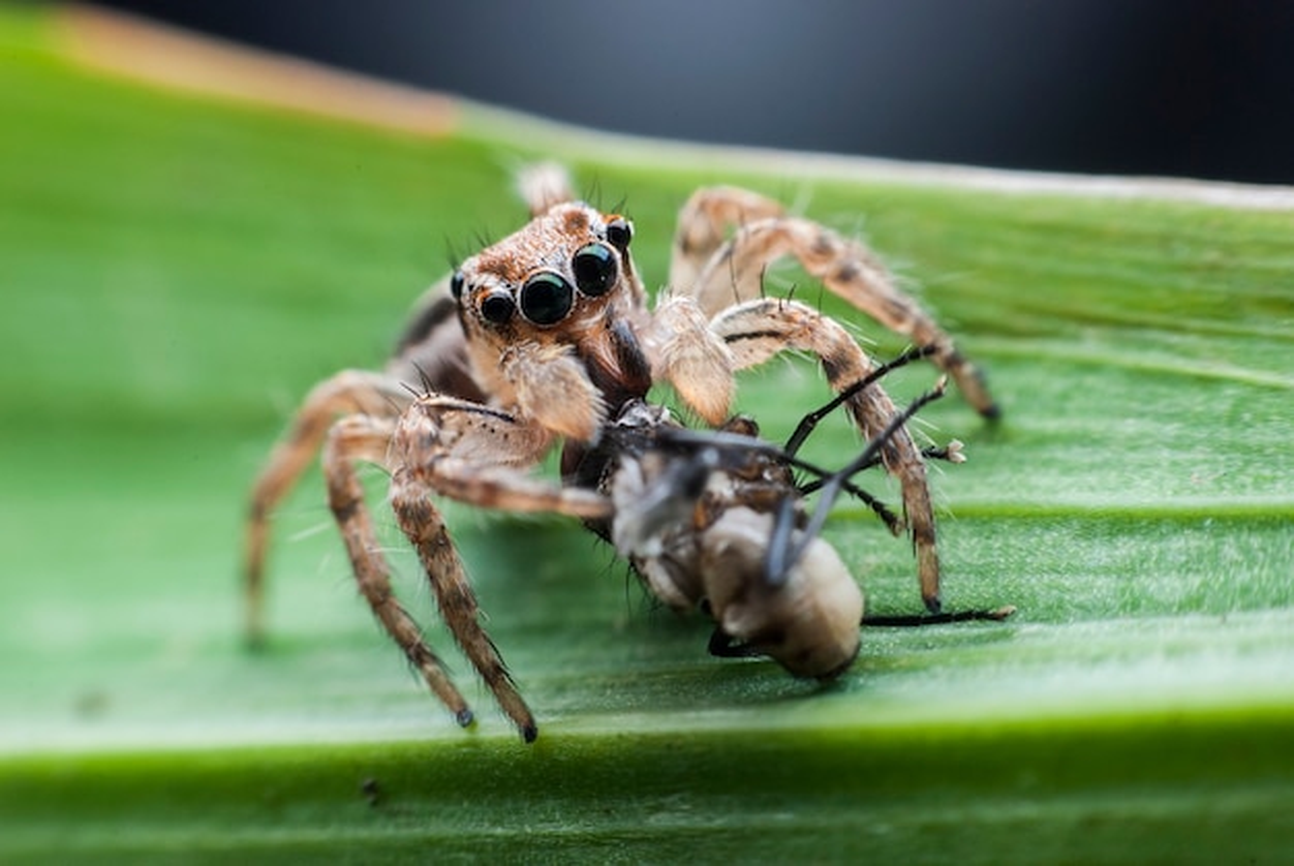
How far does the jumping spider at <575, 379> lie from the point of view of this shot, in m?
Approximately 0.028m

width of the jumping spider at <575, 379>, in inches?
Approximately 0.4in

